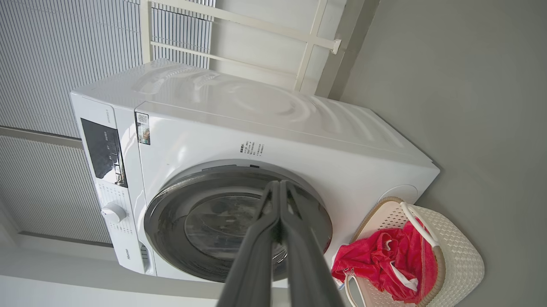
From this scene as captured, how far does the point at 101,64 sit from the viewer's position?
112.5cm

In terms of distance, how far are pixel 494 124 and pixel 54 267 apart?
2835 mm

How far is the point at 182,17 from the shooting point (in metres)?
1.034

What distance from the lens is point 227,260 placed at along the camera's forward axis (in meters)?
0.639

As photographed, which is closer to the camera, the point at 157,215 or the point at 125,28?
the point at 157,215

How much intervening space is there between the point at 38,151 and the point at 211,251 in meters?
1.632

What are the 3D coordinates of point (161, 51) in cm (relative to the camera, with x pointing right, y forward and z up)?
(-57.4, 110.7, 53.7)

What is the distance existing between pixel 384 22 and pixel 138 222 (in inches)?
45.06

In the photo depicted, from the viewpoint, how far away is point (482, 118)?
0.416m

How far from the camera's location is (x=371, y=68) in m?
0.884

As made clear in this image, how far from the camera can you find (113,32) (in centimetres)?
104.9

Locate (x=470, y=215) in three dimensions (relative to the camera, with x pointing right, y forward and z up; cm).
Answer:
(41.3, 40.7, -13.2)

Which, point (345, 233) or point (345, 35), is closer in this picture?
point (345, 233)

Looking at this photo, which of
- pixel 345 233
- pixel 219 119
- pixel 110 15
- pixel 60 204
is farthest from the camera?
pixel 60 204

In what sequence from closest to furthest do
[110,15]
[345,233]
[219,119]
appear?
[219,119]
[345,233]
[110,15]

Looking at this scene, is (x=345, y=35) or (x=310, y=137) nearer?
(x=310, y=137)

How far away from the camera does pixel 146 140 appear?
42.6 cm

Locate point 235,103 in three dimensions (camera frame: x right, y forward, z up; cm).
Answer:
(-8.4, 51.6, 11.8)

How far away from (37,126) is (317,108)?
1.775 m

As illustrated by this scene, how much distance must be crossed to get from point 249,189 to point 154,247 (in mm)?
313

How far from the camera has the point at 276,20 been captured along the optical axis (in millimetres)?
1061

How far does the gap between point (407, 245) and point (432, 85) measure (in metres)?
0.429

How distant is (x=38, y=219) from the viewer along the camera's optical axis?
1723 mm
